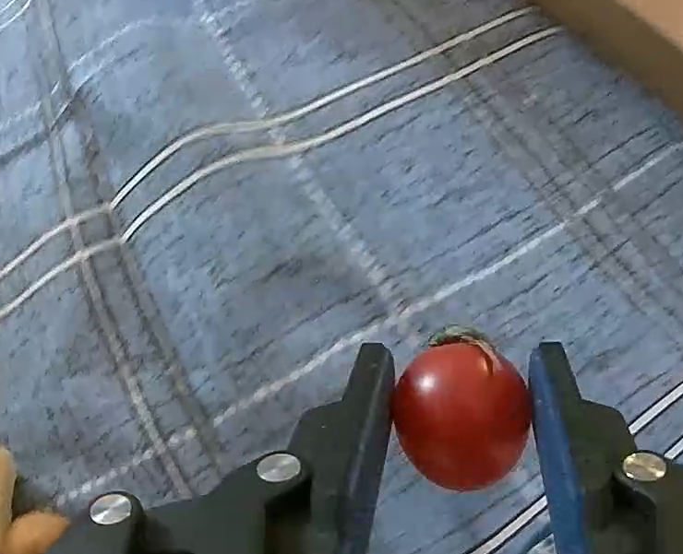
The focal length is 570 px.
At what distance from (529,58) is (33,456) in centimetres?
23.6

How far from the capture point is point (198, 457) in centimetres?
16.2

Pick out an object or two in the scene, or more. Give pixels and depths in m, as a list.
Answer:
- round red tomato (462,421): 0.110 m

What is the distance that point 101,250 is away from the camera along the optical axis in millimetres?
188

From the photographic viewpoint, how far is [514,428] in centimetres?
11.1

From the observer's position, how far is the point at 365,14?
0.22 m

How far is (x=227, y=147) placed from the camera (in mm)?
196

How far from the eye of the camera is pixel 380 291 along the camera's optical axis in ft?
0.57

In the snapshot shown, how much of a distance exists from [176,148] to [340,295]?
81 mm

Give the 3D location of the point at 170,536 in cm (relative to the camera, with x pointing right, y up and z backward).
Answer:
(-2.7, -3.8, -7.6)

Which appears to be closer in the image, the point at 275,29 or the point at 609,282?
the point at 609,282

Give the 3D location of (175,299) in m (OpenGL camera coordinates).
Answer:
(-0.054, -0.008, -0.178)

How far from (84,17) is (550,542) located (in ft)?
0.92

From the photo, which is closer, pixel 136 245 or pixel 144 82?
pixel 136 245

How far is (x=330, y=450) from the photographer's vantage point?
0.09 m

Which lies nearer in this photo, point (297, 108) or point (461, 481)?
point (461, 481)

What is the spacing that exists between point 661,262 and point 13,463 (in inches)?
9.01

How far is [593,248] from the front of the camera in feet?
0.57
